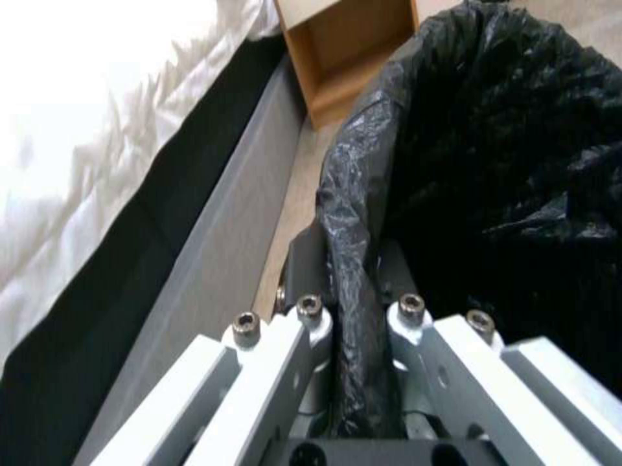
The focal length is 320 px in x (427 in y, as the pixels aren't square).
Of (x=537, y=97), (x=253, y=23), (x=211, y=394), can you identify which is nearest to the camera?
(x=211, y=394)

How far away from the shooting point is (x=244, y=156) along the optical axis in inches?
30.40

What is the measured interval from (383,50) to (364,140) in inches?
46.02

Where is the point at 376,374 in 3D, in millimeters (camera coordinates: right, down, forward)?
(19, 30, 89)

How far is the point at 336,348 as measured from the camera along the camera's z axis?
0.315 ft

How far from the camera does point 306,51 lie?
1.136m

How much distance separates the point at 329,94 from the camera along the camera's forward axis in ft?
3.656

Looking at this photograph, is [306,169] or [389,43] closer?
[306,169]

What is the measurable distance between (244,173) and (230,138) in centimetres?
8.9

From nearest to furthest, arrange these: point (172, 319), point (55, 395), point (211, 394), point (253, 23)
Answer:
point (211, 394), point (55, 395), point (172, 319), point (253, 23)

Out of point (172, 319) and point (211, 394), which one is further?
point (172, 319)

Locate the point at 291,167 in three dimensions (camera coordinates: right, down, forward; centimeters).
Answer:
(-5.9, -15.5, 101.6)

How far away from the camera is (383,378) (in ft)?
0.293

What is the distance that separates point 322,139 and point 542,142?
93.3 cm

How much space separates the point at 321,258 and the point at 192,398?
0.176 feet

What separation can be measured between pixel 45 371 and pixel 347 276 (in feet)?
1.317

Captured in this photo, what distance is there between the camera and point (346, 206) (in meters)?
0.109

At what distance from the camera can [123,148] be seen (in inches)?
16.66

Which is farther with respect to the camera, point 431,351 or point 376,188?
point 376,188

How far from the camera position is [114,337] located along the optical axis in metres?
0.423

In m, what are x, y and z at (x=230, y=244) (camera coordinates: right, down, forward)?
(-0.162, 0.020, 0.652)

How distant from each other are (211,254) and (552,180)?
20.92 inches

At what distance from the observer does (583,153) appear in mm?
160
